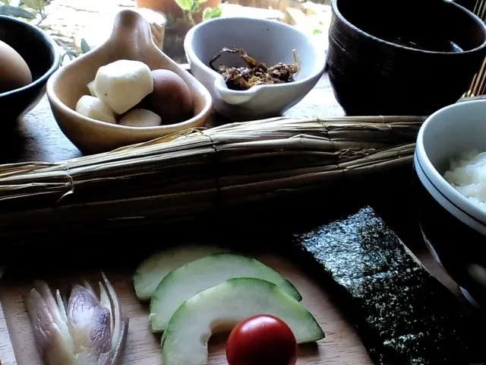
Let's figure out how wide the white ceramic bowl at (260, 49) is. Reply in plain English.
0.110 metres wide.
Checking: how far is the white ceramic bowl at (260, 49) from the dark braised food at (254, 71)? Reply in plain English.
Around 0.053 metres.
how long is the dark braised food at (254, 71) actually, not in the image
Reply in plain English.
0.068 metres, roughly.
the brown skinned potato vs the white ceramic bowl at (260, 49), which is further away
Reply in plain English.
The farther one is the white ceramic bowl.
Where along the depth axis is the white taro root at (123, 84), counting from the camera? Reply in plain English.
About 0.605 metres from the camera.
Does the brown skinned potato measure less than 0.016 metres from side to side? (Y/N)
N
